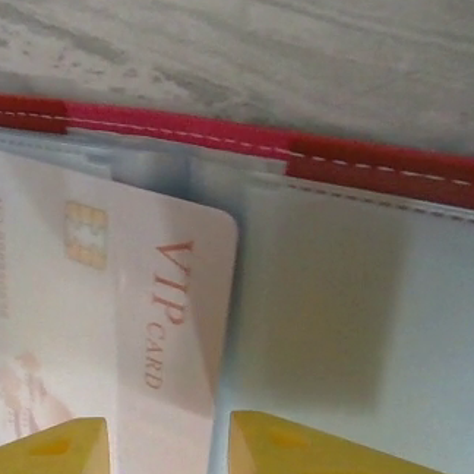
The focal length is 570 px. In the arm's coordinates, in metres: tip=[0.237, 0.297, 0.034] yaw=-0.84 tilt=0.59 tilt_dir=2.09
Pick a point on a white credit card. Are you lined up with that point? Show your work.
White credit card: pixel (107, 275)
Where the gripper would land: (201, 406)
Error right in the picture ≈ -0.018 m
Error up in the picture ≈ 0.022 m
Picture right, in the arm's axes = (cos(yaw), sin(yaw)) = (cos(-0.84), sin(-0.84)) = (0.667, -0.745)
Picture up, in the arm's axes = (-sin(yaw), cos(yaw)) = (0.745, 0.667)
Move = error right * picture right + error up * picture up = -0.018 * (0.667, -0.745) + 0.022 * (0.745, 0.667) = (0.004, 0.028) m
New position = tip + move = (0.237, 0.297) + (0.004, 0.028) = (0.241, 0.325) m
Distance to move = sqrt(0.004^2 + 0.028^2) = 0.028 m
Lined up (within 0.02 m)? 0.028 >= 0.02, so no
